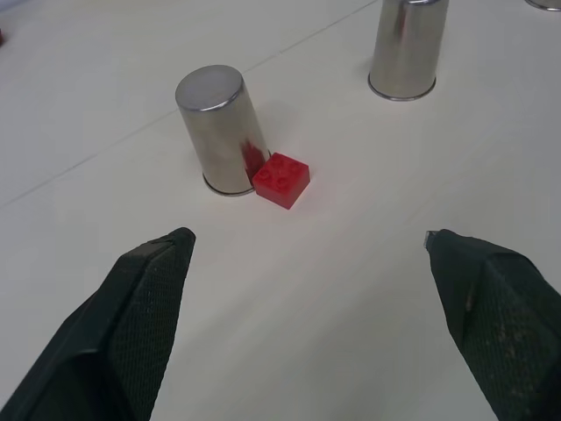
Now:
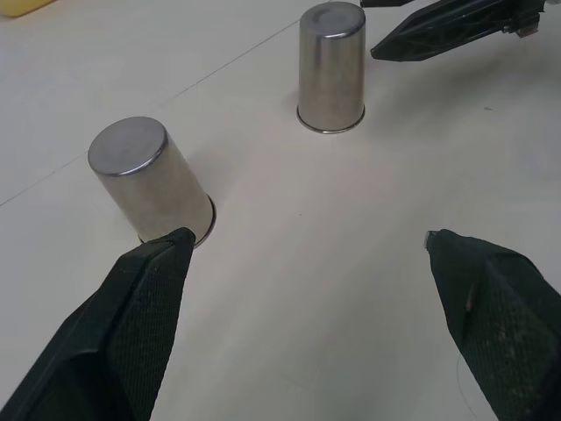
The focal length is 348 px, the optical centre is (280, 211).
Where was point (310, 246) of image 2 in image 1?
[369, 207]
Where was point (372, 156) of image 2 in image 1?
[440, 127]
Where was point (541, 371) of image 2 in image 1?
on the gripper
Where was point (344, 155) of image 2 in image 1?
[411, 124]
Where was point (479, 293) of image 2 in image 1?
on the gripper
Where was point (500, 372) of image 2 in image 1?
on the gripper
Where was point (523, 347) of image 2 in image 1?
on the gripper
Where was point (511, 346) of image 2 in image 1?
on the gripper
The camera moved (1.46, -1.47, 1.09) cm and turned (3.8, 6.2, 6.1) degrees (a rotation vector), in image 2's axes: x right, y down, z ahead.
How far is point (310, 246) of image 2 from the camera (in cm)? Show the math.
Same point in image 1: (369, 207)
Lens distortion: small
Without the rotation = (369, 207) rotated by (-3.8, -6.2, -6.1) degrees = (330, 223)
Disparity in y = 223 − 246 = -23 px
Pixels from centre = 223 − 211 = 12 px
Depth = (focal length × move down − pixels from centre × move ahead) / disparity = (348 × (-1.47) − 12 × 1.09) / (-23) = (-511.56 − 13.08) / (-23) = -524.64 / (-23) = 22.8 cm
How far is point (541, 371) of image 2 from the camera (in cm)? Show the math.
Same point in image 1: it moves with the camera, so can't triangulate
Depth ≈ 5.8 cm
